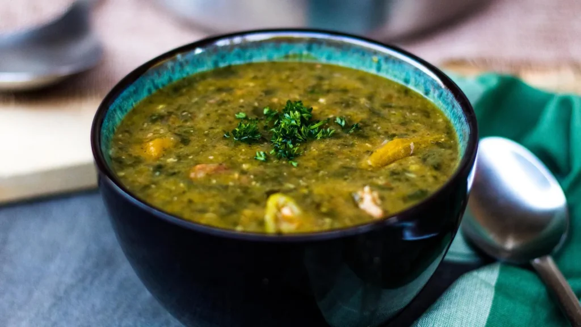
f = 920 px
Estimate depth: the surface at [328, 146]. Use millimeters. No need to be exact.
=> Around 310 mm.
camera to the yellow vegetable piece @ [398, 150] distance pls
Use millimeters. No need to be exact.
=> Around 304 mm.
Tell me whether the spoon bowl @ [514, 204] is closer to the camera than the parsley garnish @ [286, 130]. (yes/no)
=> No.
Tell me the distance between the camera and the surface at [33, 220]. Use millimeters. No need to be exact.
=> Around 362 mm.
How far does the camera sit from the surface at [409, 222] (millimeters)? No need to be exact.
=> Around 259 mm.
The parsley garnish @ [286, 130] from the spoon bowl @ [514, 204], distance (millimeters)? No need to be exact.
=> Around 104 mm.
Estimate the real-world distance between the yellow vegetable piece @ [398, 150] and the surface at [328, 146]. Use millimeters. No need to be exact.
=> Around 23 mm.
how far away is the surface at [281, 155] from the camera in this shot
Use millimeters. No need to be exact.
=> Around 301 mm.
